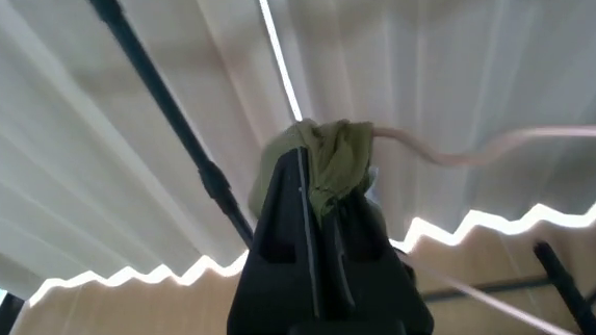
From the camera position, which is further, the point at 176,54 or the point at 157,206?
the point at 157,206

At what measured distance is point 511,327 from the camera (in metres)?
0.975

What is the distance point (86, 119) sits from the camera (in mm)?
745

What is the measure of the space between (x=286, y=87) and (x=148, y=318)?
106.2 centimetres

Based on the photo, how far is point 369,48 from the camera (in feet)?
2.112

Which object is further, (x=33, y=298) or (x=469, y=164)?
(x=33, y=298)

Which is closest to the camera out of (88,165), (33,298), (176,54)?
(176,54)

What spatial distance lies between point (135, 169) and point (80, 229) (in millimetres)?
411

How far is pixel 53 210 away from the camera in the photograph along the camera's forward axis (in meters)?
0.992

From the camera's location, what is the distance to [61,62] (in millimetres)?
636

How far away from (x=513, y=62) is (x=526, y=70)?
0.143 feet

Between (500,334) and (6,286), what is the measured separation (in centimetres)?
188.6

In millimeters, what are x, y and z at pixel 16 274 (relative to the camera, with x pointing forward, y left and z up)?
(1313, 1162, -440)

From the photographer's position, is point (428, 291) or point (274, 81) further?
point (428, 291)

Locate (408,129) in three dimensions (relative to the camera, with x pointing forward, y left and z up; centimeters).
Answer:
(81.5, -25.8, 9.0)

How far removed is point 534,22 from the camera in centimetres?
62.8

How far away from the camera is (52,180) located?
0.891 metres

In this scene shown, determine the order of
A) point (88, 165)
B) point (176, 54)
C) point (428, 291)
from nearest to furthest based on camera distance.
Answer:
point (176, 54)
point (88, 165)
point (428, 291)

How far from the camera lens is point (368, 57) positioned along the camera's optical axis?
0.661m

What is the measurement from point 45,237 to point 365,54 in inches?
46.84

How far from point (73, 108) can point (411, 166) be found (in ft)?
2.732

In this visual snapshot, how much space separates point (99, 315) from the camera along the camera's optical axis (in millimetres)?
1279

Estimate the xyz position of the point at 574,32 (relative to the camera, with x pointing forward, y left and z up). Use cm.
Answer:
(64.5, -50.6, 24.7)
